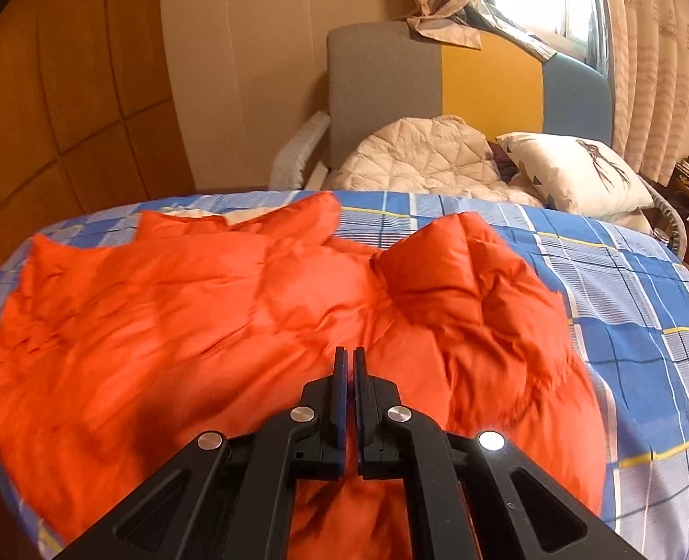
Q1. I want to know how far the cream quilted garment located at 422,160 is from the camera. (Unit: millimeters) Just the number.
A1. 715

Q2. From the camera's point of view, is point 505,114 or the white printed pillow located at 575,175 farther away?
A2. point 505,114

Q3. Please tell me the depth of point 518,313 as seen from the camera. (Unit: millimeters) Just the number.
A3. 125

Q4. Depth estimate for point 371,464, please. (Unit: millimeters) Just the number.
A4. 64

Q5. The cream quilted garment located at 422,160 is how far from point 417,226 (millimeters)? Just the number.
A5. 461

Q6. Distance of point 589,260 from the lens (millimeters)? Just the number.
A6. 290

